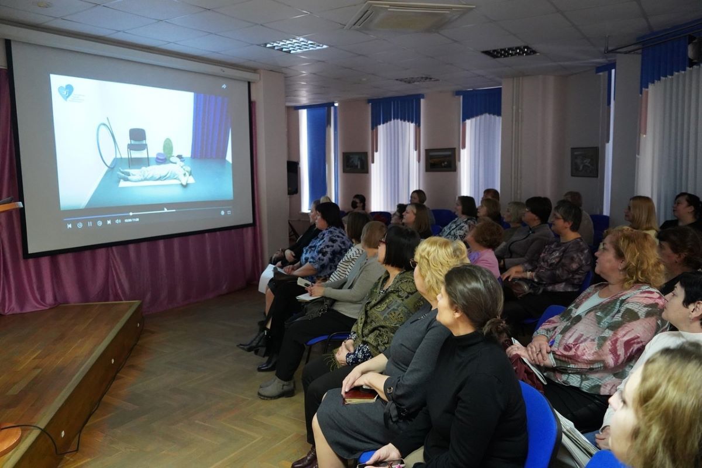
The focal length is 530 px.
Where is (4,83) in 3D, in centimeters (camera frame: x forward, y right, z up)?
(498, -327, 141)

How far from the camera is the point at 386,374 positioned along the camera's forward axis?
2.62m

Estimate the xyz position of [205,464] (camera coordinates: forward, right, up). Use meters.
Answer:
(3.08, -0.85, -1.35)

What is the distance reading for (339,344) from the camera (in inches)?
186

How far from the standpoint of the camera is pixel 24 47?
5.04 metres

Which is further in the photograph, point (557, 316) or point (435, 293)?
point (557, 316)

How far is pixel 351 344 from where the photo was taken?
10.5 ft

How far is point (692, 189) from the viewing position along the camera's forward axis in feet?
18.2

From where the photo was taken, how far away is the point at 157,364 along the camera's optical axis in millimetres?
4703

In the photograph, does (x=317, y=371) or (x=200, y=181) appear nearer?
(x=317, y=371)

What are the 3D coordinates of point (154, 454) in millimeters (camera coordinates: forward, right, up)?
(3209, -1197, -1339)

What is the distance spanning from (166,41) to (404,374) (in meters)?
5.03

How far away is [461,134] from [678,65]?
470cm

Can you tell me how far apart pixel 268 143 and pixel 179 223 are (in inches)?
72.6

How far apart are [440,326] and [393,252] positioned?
0.89m

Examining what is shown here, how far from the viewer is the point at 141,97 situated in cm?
618

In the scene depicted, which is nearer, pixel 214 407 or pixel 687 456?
pixel 687 456

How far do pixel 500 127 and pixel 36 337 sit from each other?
25.9ft

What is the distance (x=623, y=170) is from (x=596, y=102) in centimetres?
170

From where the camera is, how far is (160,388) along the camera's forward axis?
4.18 metres

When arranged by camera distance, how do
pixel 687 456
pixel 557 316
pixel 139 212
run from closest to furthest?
pixel 687 456 → pixel 557 316 → pixel 139 212

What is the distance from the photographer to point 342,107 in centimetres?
1139

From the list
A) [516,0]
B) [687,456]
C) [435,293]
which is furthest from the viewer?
[516,0]
